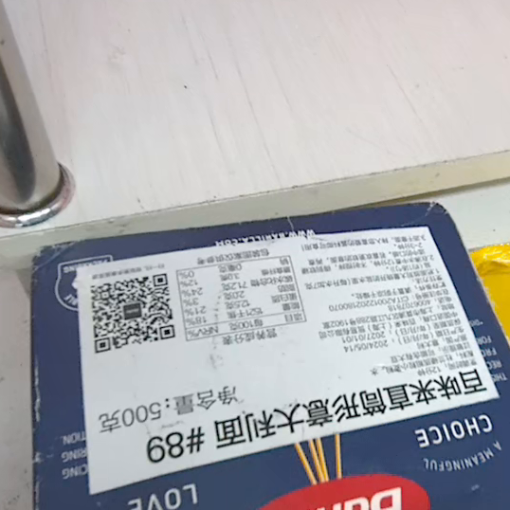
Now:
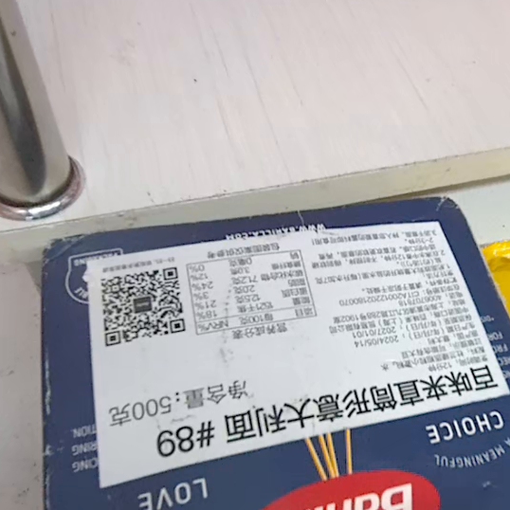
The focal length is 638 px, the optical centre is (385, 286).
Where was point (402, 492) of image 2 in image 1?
[391, 496]
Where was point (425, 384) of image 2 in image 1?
[414, 388]
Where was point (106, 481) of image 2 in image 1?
[96, 487]
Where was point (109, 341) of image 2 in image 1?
[99, 348]
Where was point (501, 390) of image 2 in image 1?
[490, 393]
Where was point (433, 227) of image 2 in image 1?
[422, 233]
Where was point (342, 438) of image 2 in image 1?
[332, 443]
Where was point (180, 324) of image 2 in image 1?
[170, 330]
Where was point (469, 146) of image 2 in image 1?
[458, 151]
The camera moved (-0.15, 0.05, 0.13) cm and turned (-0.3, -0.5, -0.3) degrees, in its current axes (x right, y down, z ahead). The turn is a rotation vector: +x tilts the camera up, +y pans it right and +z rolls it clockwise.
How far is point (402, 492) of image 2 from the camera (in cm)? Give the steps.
Match in image 1: (391, 496)
Lens distortion: small, but non-square pixels can throw off triangulation
Depth ≈ 16.7 cm
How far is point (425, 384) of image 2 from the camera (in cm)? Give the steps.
Match in image 1: (414, 388)
Lens distortion: small, but non-square pixels can throw off triangulation
Depth ≈ 18.6 cm
